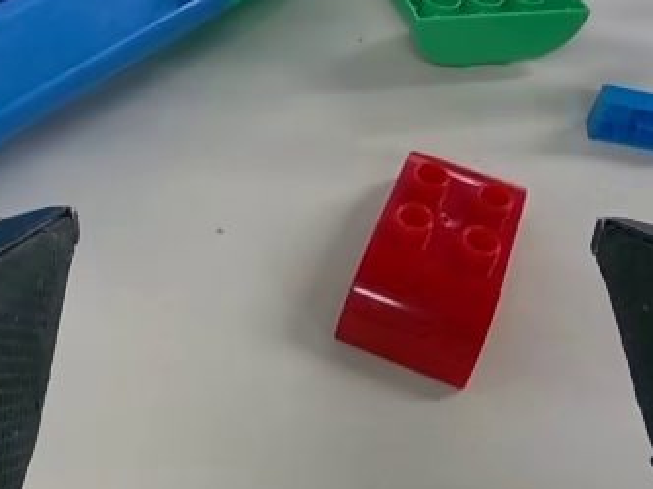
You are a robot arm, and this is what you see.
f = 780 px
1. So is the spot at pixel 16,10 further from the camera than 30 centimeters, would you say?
Nope.
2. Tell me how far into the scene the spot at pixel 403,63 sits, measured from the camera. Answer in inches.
10
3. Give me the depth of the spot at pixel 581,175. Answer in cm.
23
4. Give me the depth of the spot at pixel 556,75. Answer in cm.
26
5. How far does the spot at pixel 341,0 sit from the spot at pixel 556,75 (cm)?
8
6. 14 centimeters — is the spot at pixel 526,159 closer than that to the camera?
Nope.
